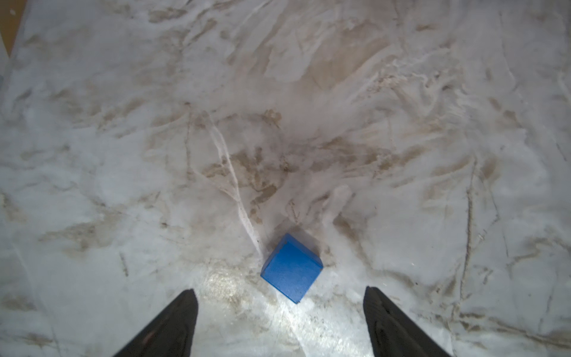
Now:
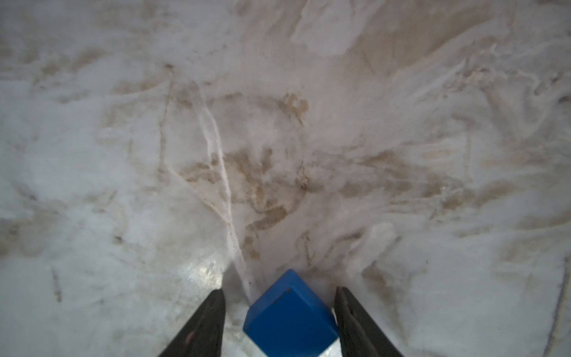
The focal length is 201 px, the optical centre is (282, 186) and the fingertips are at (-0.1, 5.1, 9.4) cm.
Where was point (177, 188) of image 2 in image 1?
[201, 183]
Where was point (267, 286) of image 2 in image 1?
[269, 241]
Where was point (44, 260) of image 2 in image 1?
[113, 247]
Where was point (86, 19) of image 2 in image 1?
[130, 81]
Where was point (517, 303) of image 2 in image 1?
[441, 227]
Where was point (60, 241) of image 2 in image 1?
[124, 232]
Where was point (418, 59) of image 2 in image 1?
[348, 75]
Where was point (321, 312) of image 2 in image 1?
[310, 253]
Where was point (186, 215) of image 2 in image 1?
[208, 200]
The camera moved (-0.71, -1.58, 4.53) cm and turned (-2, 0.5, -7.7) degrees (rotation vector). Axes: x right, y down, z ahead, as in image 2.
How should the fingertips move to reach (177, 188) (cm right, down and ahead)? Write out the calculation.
In image 1: (201, 183)
Lens distortion: small
Without the rotation = (201, 183) rotated by (2, -0.5, 7.7) degrees = (200, 165)
Disparity in x = 200 - 177 = 23 px
Pixels from centre = 200 - 282 = -82 px
Depth = (focal length * move right - pixels from centre * move ahead) / disparity = (201 * (-0.71) - (-82) * 4.53) / 23 = (-142.71 - (-371.46)) / 23 = 228.75 / 23 = 9.9 cm
Right of the camera = (x - centre x) * depth / focal length = (177 - 282) * 9.9 / 201 = -5.2 cm
Down from the camera = (y - centre y) * depth / focal length = (188 - 186) * 9.9 / 201 = 0.1 cm
Offset = (right, down, depth) - fingertips = (-5.2, 0.1, 9.9) - (-0.1, 5.1, 9.4) = (-5.1, -5.0, 0.5) cm
Between the fingers? no
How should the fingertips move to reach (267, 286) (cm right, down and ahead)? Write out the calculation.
In image 1: (269, 241)
Lens distortion: small
Without the rotation = (269, 241) rotated by (2, -0.5, 7.7) degrees = (261, 231)
Disparity in y = 231 - 286 = -55 px
Pixels from centre = 231 - 186 = 45 px
Depth = (focal length * move down - pixels from centre * move ahead) / disparity = (201 * (-1.58) - 45 * 4.53) / (-55) = (-317.58 - 203.85) / (-55) = -521.43 / (-55) = 9.5 cm
Right of the camera ≈ -0.7 cm
Down from the camera ≈ 4.4 cm
Offset = (right, down, depth) - fingertips = (-0.7, 4.4, 9.5) - (-0.1, 5.1, 9.4) = (-0.6, -0.7, 0.1) cm
Between the fingers? yes
